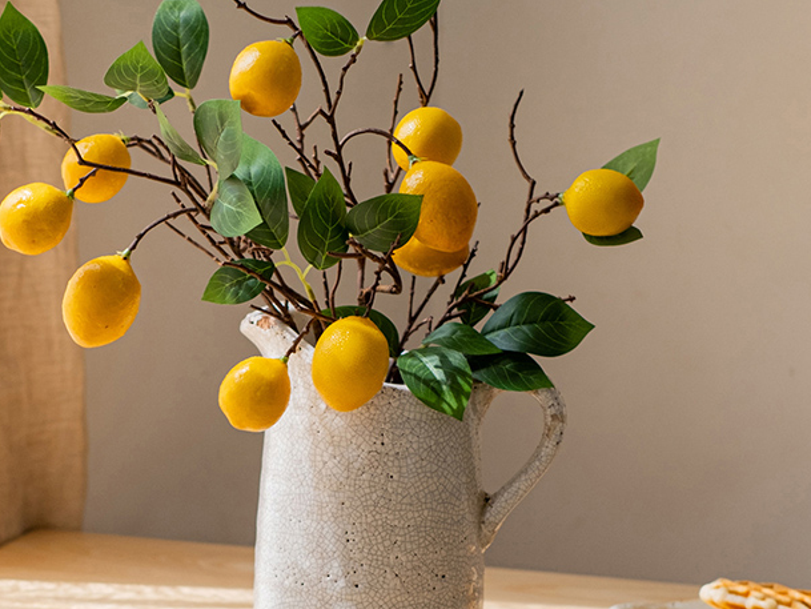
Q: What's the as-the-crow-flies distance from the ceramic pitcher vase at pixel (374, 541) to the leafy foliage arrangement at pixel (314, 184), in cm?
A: 26.2 cm
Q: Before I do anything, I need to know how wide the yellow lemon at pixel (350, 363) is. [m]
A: 0.050 m
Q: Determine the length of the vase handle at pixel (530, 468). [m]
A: 0.126 m
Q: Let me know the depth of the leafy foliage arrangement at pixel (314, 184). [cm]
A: 121.2 cm
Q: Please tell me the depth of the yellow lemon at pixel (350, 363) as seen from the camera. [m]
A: 1.198 m
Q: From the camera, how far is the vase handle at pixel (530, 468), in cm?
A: 132.0 cm
